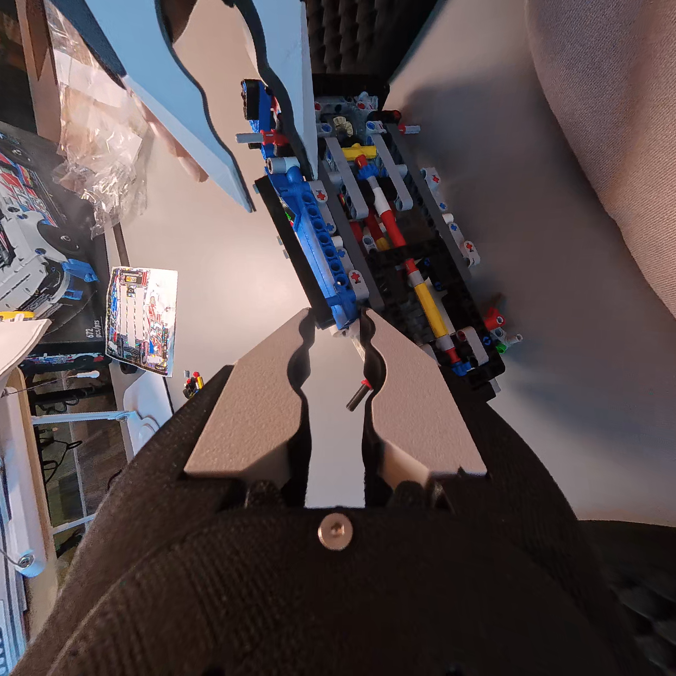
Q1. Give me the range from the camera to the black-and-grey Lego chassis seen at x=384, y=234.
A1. Close to 17.5 centimeters.

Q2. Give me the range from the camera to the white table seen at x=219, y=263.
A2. Close to 36.2 centimeters.

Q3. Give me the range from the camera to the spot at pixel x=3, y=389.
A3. Close to 33.0 centimeters.

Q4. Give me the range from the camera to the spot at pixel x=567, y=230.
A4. Close to 17.1 centimeters.

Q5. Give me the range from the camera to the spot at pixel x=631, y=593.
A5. Close to 14.7 centimeters.

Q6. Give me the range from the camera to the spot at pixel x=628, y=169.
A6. Close to 13.0 centimeters.

